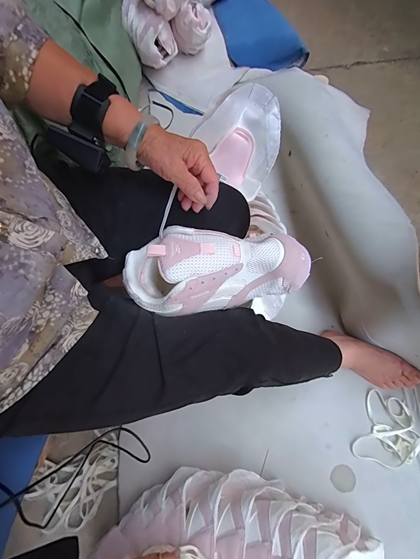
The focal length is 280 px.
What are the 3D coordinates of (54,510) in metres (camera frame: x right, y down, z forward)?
(-0.309, 0.459, 0.578)

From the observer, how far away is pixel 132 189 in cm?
39.9

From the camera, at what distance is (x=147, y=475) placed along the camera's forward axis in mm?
582

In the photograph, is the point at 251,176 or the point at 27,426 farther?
the point at 251,176

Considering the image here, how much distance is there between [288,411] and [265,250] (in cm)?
43.1

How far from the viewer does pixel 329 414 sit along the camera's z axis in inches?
24.67

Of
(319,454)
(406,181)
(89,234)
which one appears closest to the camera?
(89,234)

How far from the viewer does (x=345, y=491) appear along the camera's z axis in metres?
0.579

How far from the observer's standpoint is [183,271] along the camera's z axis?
0.344m

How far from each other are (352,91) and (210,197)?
100.7 centimetres

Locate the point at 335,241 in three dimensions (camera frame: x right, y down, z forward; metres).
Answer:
(0.297, -0.092, 0.659)

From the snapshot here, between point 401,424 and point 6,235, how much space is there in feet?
2.547

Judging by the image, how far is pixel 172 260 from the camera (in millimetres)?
343

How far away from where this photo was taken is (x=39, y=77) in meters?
0.294

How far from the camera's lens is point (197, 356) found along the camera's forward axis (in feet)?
1.122

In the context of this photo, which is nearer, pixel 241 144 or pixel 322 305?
pixel 241 144

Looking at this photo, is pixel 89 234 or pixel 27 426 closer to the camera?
pixel 27 426

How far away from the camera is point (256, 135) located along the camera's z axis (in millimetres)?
531

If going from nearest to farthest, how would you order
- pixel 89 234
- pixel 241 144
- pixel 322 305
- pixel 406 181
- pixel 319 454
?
pixel 89 234 → pixel 241 144 → pixel 319 454 → pixel 322 305 → pixel 406 181

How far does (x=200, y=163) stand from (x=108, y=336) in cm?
23.2

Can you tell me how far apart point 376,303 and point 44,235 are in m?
0.566

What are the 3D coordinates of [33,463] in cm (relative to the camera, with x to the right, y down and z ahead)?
(-23.3, 24.2, 38.1)

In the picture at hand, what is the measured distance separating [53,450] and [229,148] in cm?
73.3
